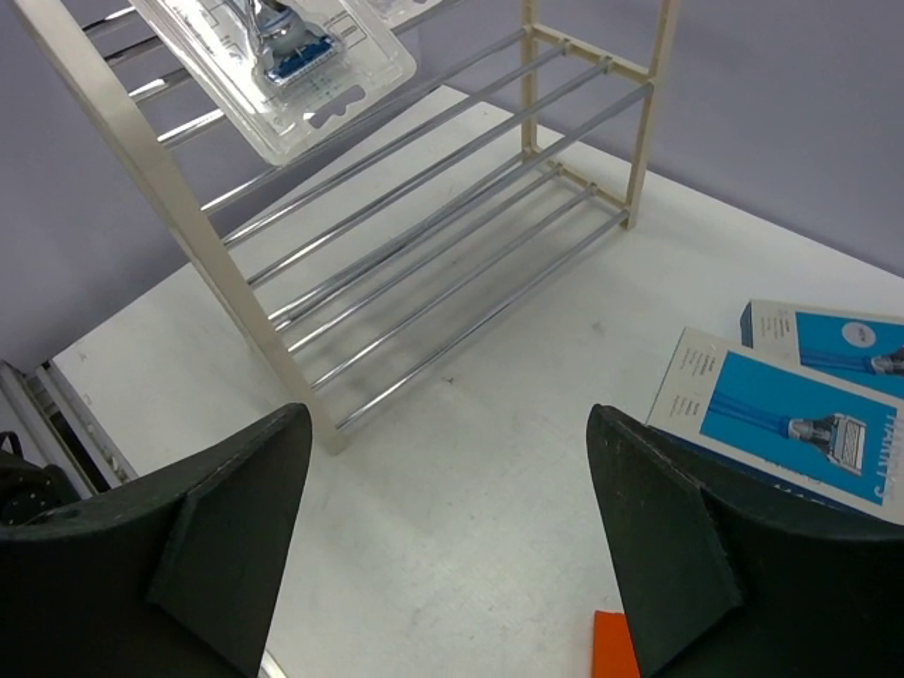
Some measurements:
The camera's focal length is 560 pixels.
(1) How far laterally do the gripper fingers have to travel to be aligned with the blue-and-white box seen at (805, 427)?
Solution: I'd say 0.292m to the right.
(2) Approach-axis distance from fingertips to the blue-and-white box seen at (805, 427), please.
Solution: 0.151m along the approach axis.
